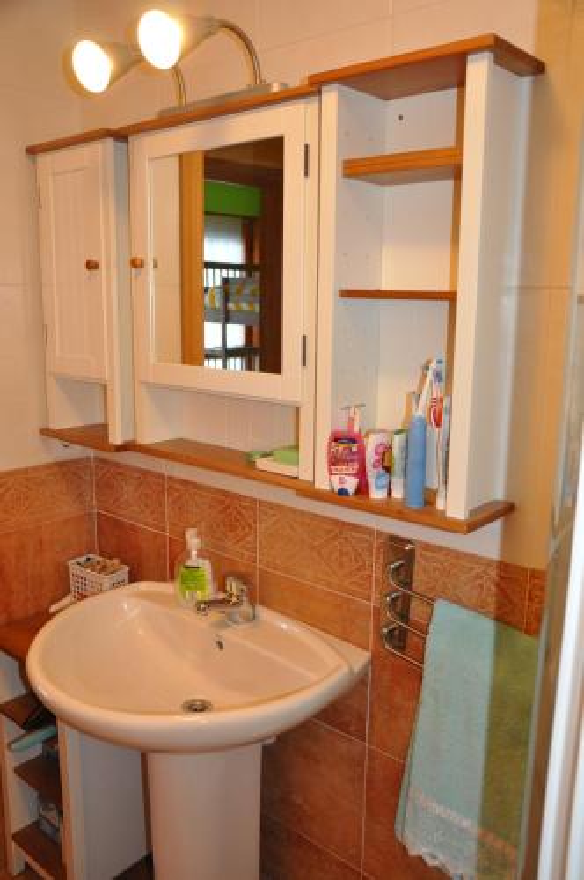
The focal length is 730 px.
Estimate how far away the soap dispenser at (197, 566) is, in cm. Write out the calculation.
Opposite edges: (188, 527), (195, 605)
Real span across the view ≈ 18.5 cm
Span in the image = √((195 - 188)² + (605 - 527)²) = 78 px
Distance = focal length · real span / span in the image = 730 · 18.5 / 78 = 173.1 cm
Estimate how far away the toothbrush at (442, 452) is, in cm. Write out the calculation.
Opposite edges: (445, 396), (439, 510)
Real span across the view ≈ 19.4 cm
Span in the image = √((445 - 439)² + (510 - 396)²) = 114 px
Distance = focal length · real span / span in the image = 730 · 19.4 / 114 = 124.2 cm
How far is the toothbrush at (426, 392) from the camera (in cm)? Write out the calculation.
Opposite edges: (435, 358), (419, 416)
Real span across the view ≈ 10.4 cm
Span in the image = √((435 - 419)² + (416 - 358)²) = 60 px
Distance = focal length · real span / span in the image = 730 · 10.4 / 60 = 126.5 cm
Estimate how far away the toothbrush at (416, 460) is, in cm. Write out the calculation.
Opposite edges: (417, 413), (414, 509)
Real span across the view ≈ 16.5 cm
Span in the image = √((417 - 414)² + (509 - 413)²) = 96 px
Distance = focal length · real span / span in the image = 730 · 16.5 / 96 = 125.5 cm
